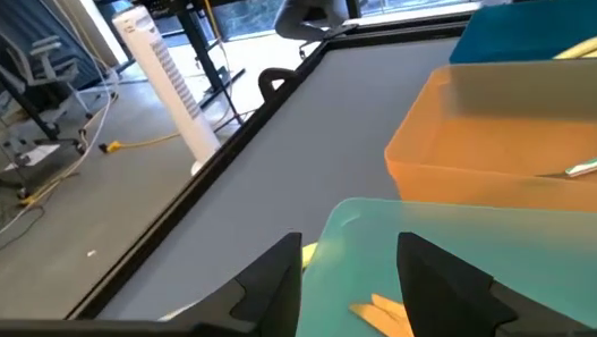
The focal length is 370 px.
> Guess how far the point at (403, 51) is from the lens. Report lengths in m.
0.648
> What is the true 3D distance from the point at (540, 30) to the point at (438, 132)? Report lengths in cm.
23.9
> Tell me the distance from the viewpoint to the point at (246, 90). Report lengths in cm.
299.1
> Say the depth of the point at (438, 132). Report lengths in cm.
43.2
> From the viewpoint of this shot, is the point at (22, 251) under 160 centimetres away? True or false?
False
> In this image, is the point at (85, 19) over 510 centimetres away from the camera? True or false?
False
